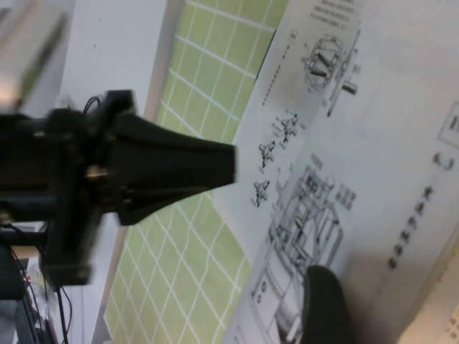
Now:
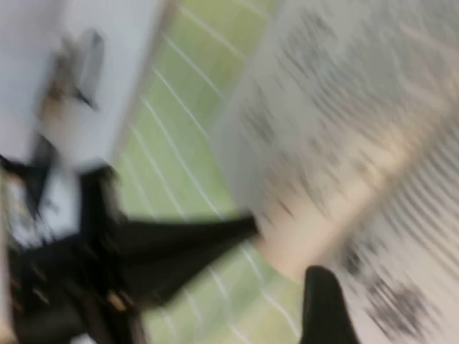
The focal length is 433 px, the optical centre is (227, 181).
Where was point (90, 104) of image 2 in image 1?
hidden
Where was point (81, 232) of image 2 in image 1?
moved
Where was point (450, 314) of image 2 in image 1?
out of view
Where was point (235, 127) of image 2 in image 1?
[240, 194]
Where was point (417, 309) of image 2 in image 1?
out of view
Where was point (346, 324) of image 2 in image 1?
on the gripper
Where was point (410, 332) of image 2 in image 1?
out of view
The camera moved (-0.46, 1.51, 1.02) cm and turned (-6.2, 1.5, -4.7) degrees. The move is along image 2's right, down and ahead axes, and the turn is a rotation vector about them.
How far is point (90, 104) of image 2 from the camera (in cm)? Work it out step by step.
Match in image 1: hidden, so can't triangulate
Depth by eye ~ 72.8 cm
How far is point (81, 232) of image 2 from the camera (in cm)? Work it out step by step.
Match in image 1: it moved, so can't triangulate
Depth by eye ~ 22.8 cm
